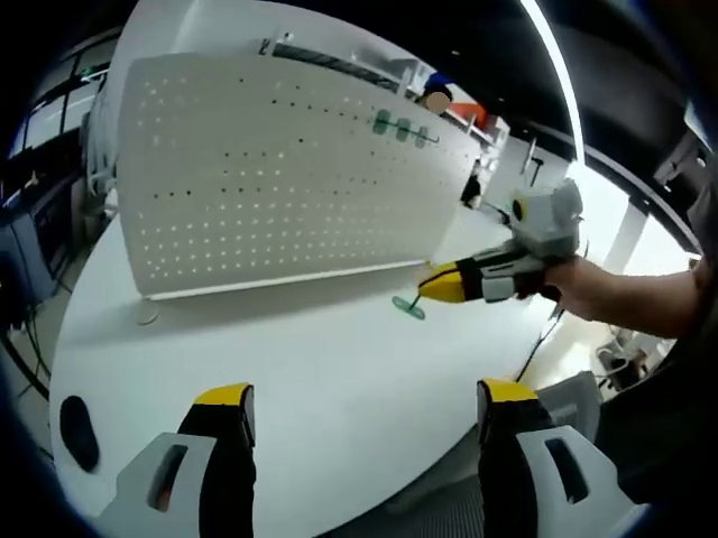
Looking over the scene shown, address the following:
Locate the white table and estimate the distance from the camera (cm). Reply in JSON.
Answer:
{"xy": [314, 370], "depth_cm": 30.3}

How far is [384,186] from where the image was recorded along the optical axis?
429 millimetres

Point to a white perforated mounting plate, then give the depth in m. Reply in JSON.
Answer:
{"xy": [269, 179], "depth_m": 0.307}

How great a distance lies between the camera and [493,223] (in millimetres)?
1662

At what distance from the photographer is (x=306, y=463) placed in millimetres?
192

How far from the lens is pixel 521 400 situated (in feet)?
0.253

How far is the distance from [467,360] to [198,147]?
543mm

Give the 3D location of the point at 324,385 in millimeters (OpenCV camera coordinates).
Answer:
(-51, 147, 288)

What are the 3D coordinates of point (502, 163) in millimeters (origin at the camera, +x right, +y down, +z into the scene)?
(3066, -2445, 4200)

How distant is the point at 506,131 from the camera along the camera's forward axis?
3.845 m

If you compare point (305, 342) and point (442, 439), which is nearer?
point (442, 439)

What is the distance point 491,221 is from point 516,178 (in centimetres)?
356.6

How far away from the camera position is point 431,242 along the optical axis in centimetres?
63.6

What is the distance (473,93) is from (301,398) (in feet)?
16.027

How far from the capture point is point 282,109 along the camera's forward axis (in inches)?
9.85

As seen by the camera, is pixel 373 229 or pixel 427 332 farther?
pixel 373 229

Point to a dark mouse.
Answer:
(74, 424)

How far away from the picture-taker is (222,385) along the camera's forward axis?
0.776 feet

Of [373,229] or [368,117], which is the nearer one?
[368,117]

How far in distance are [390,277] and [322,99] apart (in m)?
0.406

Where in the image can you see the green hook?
[408, 305]
